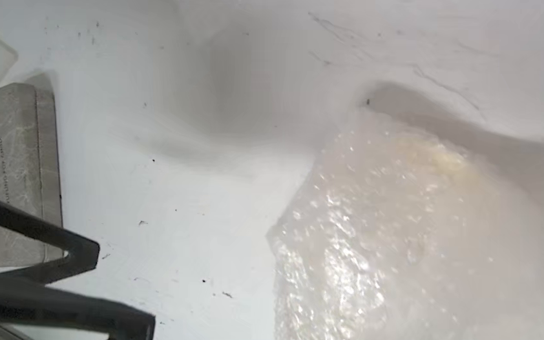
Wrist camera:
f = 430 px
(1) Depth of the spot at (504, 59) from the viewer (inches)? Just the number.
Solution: 9.0
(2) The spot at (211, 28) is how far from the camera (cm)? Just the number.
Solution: 36.1
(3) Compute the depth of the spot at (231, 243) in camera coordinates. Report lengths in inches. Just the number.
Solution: 13.3
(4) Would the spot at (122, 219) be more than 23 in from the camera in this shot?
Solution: No.
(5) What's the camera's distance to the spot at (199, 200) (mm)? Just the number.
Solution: 360
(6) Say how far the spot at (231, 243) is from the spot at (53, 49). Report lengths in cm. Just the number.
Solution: 28.3
